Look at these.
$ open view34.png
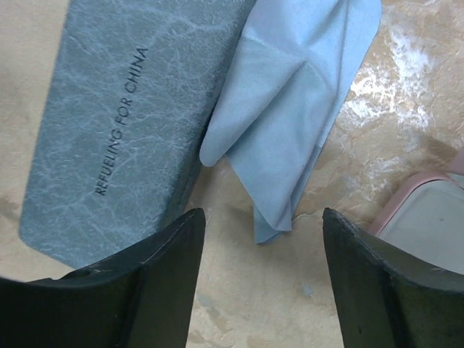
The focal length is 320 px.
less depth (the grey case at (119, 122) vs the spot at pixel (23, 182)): grey case at (119, 122)
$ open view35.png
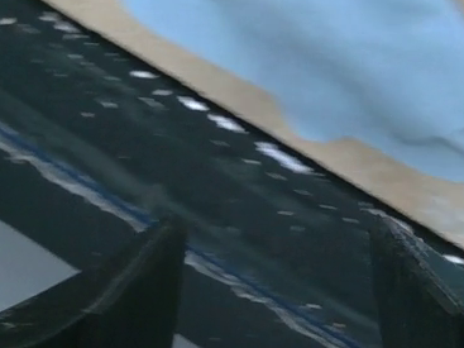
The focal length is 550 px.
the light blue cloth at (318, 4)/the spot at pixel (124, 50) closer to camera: light blue cloth at (318, 4)
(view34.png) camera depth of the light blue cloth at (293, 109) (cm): 14.4
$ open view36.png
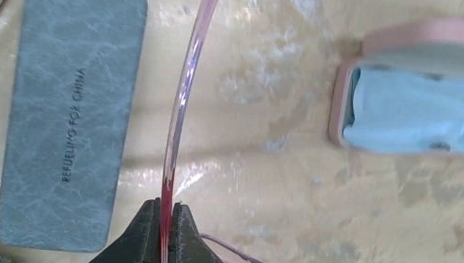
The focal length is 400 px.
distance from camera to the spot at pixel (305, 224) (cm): 32.5
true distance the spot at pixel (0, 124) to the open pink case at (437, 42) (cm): 26.4
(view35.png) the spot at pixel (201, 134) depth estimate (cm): 19.9
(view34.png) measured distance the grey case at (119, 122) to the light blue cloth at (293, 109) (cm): 7.6
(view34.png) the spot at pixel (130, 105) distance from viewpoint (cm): 13.4
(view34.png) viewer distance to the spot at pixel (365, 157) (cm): 15.1
